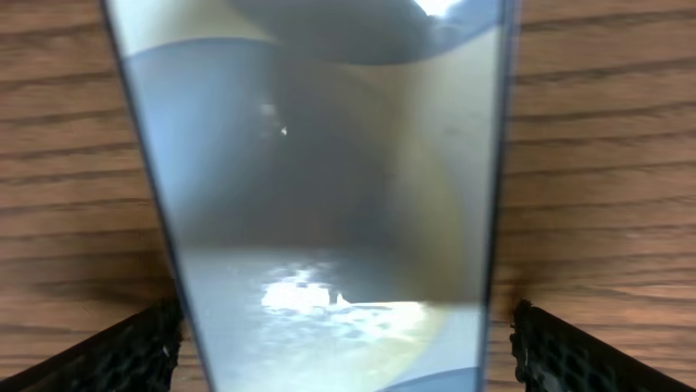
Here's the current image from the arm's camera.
Could you tell me how far apart the point at [459, 167] and the point at [634, 351] really are in centimetres? Tell me briefly.
Looks like 8.6cm.
Between the point at [474, 206] and the point at [422, 328], how far is it in centimetres? Tell me briefly.
It's about 3.5cm.
What's the distance from my viewpoint to the point at [463, 257] in centimetres? Tell me briefly.
I'd estimate 8.9cm.
Quick one: the point at [474, 206] or the point at [634, 351], which is farther out from the camera? Tell me briefly.
The point at [634, 351] is the farther one.
Compute the depth of the point at [203, 181] in camera coordinates. Answer in centimetres. Tell me briefly.
I'd estimate 7.8cm.
